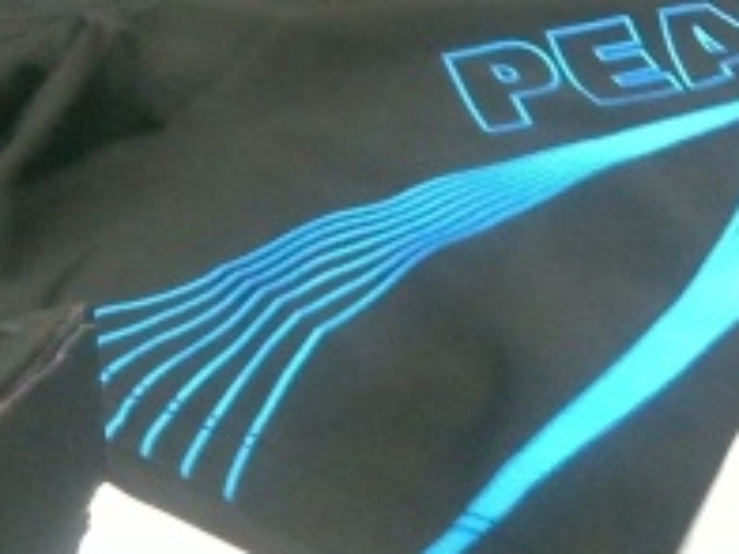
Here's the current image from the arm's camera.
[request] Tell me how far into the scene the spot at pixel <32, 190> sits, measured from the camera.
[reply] Approx. 221 millimetres.
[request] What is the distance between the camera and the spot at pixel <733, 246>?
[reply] Approx. 194 millimetres.
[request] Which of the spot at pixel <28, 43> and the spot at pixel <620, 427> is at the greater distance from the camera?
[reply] The spot at pixel <28, 43>.
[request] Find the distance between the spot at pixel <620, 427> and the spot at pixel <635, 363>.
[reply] Approx. 17 millimetres.
